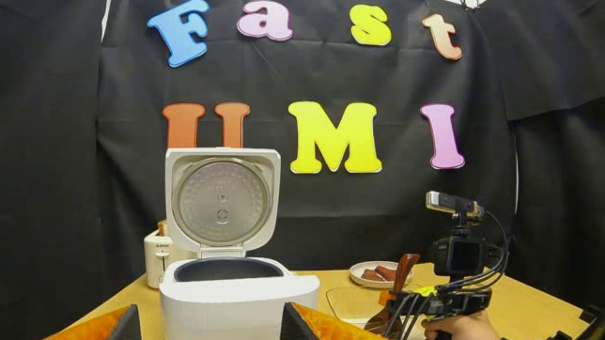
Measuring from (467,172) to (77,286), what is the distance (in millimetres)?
1489

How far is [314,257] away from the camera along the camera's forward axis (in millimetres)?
985

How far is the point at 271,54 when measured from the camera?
103.4 centimetres

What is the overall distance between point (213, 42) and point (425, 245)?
1173mm

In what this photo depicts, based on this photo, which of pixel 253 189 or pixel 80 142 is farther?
pixel 80 142

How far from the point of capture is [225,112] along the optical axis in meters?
0.99

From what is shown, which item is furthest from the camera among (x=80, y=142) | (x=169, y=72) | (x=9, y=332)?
(x=169, y=72)

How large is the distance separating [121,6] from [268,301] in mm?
1337

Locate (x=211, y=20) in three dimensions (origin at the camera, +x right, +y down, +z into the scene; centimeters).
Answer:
(-31.3, -67.4, 100.7)

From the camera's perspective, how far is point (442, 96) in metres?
1.08

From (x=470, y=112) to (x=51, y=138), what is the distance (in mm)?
1497

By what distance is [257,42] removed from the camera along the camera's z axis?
1.03 m

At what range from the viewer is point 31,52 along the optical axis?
0.56 meters

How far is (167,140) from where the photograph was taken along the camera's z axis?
0.94m

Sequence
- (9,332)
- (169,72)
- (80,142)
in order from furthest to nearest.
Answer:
(169,72), (80,142), (9,332)

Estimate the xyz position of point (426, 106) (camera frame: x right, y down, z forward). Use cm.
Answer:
(48.9, -26.9, 107.0)

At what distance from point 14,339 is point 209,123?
1.06 m

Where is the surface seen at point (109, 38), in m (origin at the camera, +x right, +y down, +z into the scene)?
(-0.711, -0.608, 0.894)

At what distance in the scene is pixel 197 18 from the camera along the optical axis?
996 mm

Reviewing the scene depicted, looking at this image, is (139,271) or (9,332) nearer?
(9,332)

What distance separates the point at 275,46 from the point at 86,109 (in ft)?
2.40

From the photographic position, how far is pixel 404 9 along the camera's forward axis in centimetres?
110.0
